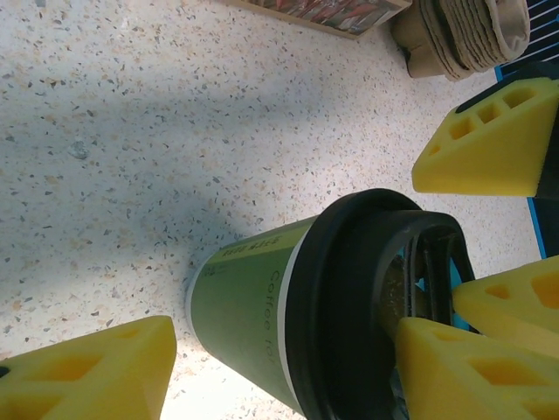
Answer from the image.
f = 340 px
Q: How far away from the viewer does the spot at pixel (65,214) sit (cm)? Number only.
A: 15.3
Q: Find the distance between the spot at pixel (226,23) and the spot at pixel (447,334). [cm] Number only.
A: 22.6
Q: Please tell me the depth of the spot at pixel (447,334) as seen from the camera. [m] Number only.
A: 0.078
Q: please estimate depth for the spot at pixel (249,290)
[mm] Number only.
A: 120
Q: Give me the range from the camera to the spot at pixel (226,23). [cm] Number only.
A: 22.6
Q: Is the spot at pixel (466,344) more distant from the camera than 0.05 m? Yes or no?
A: Yes.
